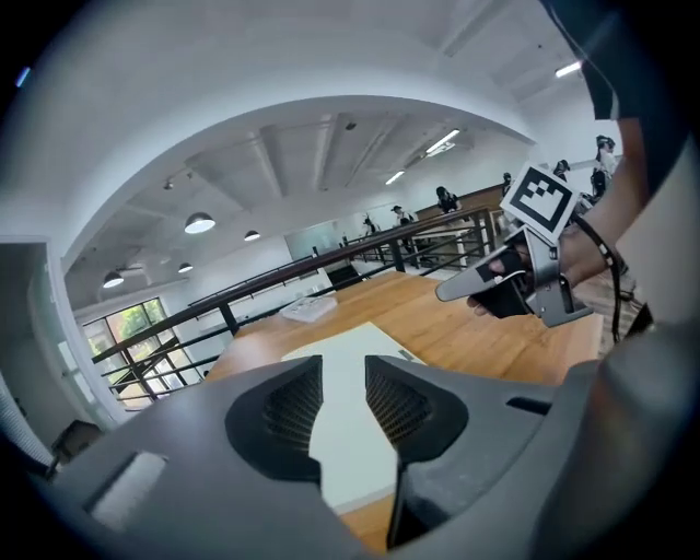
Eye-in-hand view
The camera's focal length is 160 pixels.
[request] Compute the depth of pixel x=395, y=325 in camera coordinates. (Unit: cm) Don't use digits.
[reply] forty-six centimetres
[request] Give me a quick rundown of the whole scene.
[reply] A fisheye view from a gripper looks over a wooden table with a pale flat item and a clear or whitish object on it, beside a dark railing. A hand on the right holds another gripper device with a black-and-white marker. Behind the railing is a large white room with hanging lamps, several people and a window at the left.
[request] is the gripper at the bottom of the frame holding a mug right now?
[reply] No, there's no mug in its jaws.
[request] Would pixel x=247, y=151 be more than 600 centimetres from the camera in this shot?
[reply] no
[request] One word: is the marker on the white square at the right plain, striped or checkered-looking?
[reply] Checkered
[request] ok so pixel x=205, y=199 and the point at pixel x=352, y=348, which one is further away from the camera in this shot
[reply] pixel x=205, y=199
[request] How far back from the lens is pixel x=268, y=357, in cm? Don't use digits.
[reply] forty-nine centimetres
